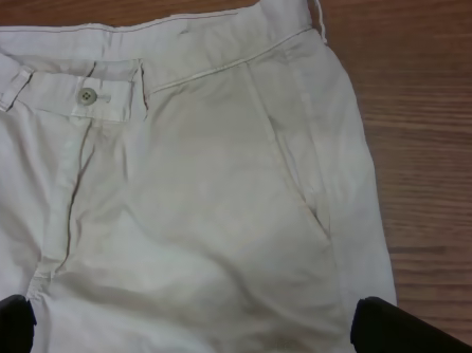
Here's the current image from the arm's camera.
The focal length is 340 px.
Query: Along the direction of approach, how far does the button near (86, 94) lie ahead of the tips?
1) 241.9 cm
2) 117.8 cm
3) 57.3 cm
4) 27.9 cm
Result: 4) 27.9 cm
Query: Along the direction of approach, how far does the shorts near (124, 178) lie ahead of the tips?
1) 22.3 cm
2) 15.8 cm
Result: 1) 22.3 cm
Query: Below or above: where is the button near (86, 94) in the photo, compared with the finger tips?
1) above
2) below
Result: 1) above
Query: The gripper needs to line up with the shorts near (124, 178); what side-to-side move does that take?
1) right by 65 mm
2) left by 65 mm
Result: 2) left by 65 mm
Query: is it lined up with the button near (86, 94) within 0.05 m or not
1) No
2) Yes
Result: 1) No
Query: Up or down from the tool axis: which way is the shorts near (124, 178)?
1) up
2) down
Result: 2) down
